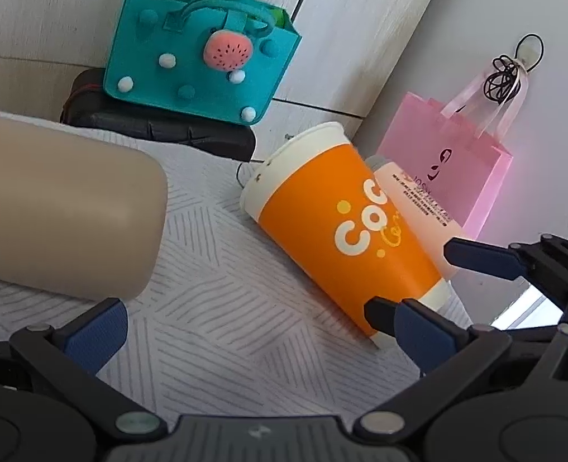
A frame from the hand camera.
Which object lies further away from the lens, point x=358, y=180 or point x=376, y=89?
point x=376, y=89

Which object lies further away from the lens, point x=477, y=208 or point x=415, y=166?
point x=415, y=166

Which object lies further away from the lens, point x=484, y=105 or point x=83, y=82?
point x=484, y=105

please estimate depth for point x=305, y=14
(in m)
0.812

Quick check: how far is point x=484, y=105 from point x=83, y=82? (in m)
0.774

How far is point x=477, y=208 from point x=376, y=89? (in m)
0.483

For the log: distance between point x=415, y=166 and point x=305, y=14? (in m)
0.406

